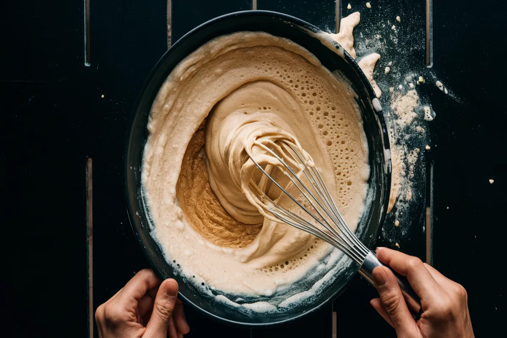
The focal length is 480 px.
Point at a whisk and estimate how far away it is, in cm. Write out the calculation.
Location: (317, 209)
Edge pixels: (254, 142), (418, 315)
Span in pixels = sqrt((418 - 254)**2 + (315 - 142)**2) = 238 px
Real span ~ 21.1 cm
Depth = focal length * real span / span in pixels = 480 * 21.1 / 238 = 42.6 cm
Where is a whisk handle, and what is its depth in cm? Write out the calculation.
Location: (400, 279)
Edge pixels: (364, 259), (421, 308)
Span in pixels = sqrt((421 - 364)**2 + (308 - 259)**2) = 75 px
Real span ~ 6.0 cm
Depth = focal length * real span / span in pixels = 480 * 6.0 / 75 = 38.4 cm
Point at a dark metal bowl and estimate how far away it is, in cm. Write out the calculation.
Location: (371, 132)
Edge pixels: (231, 322), (279, 13)
Span in pixels = sqrt((279 - 231)**2 + (322 - 13)**2) = 313 px
Real span ~ 27.6 cm
Depth = focal length * real span / span in pixels = 480 * 27.6 / 313 = 42.3 cm
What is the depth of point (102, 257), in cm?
47.6
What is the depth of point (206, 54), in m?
0.428
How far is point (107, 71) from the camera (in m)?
0.469
